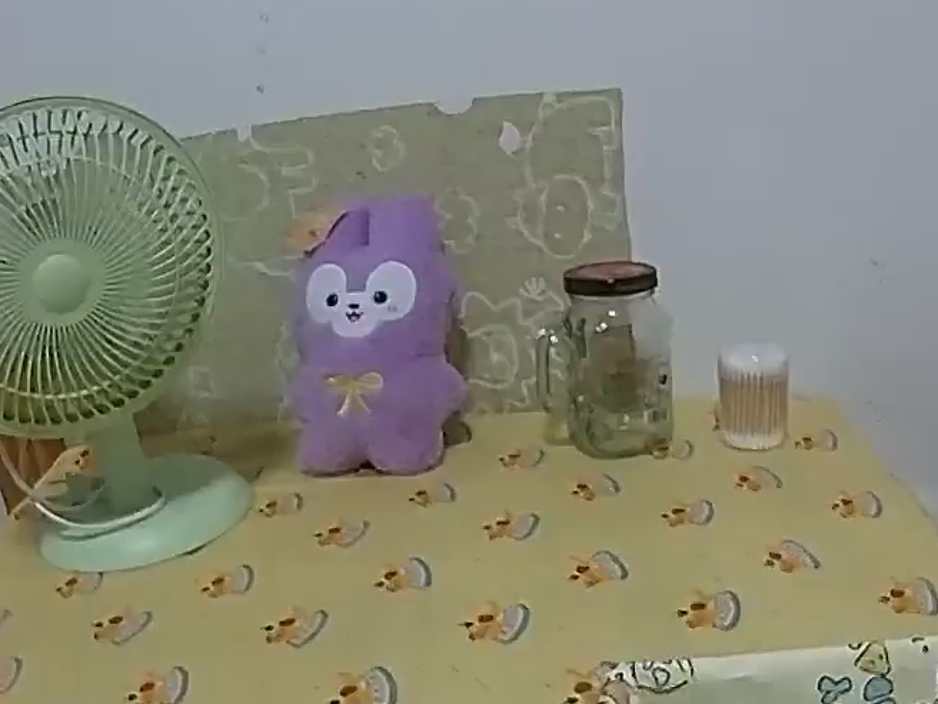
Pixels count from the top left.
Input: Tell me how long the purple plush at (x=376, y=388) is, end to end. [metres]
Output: Best guess, 0.221 m.
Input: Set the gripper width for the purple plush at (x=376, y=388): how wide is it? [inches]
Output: The purple plush at (x=376, y=388): about 4.8 in.
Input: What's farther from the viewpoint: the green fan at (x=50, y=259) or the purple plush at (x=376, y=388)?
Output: the purple plush
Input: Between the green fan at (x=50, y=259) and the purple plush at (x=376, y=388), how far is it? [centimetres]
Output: approx 27.5 cm
